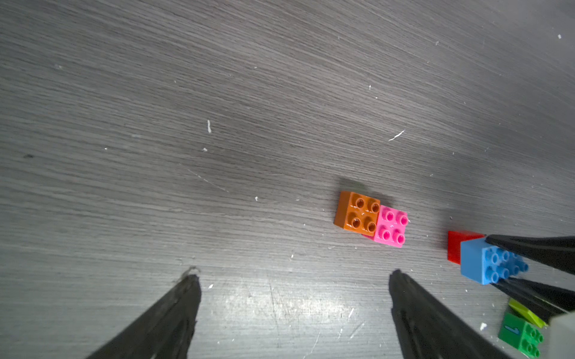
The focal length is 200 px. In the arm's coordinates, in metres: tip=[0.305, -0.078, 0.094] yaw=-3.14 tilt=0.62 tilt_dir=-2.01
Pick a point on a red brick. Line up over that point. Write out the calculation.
Red brick: pixel (454, 245)
Spot straight below the gripper: (265, 244)
Gap right in the image ≈ 0.206 m
Gap up in the image ≈ -0.014 m
Image right, in the arm's axes = (cos(yaw), sin(yaw)) = (cos(-3.14), sin(-3.14)) = (-1.000, -0.002)
Image up, in the arm's axes = (-sin(yaw), cos(yaw)) = (0.002, -1.000)
Move = gap right × image right + gap up × image up = 0.206 × (-1.000, -0.002) + (-0.014) × (0.002, -1.000) = (-0.206, 0.014) m
New position = tip + move = (0.305, -0.078) + (-0.206, 0.014) = (0.099, -0.064) m
Length of the move = √((-0.206)² + 0.014²) = 0.206 m
Already lined up (within 0.02 m)? 0.206 ≥ 0.02, so no
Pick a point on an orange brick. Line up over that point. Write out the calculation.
Orange brick: pixel (358, 212)
Spot straight below the gripper: (265, 244)
Gap right in the image ≈ 0.078 m
Gap up in the image ≈ 0.025 m
Image right, in the arm's axes = (cos(yaw), sin(yaw)) = (cos(-3.14), sin(-3.14)) = (-1.000, -0.002)
Image up, in the arm's axes = (-sin(yaw), cos(yaw)) = (0.002, -1.000)
Move = gap right × image right + gap up × image up = 0.078 × (-1.000, -0.002) + 0.025 × (0.002, -1.000) = (-0.078, -0.025) m
New position = tip + move = (0.305, -0.078) + (-0.078, -0.025) = (0.227, -0.103) m
Length of the move = √((-0.078)² + (-0.025)²) = 0.082 m
Already lined up (within 0.02 m)? 0.082 ≥ 0.02, so no
